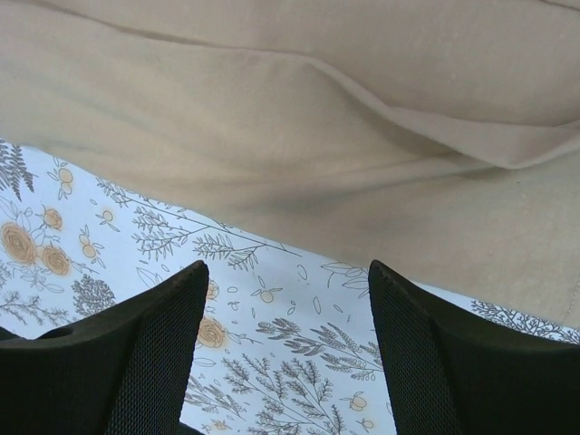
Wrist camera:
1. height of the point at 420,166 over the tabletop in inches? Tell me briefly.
Its height is 0 inches.
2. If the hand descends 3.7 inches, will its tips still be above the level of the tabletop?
no
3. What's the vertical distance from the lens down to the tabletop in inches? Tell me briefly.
It's 8 inches up.
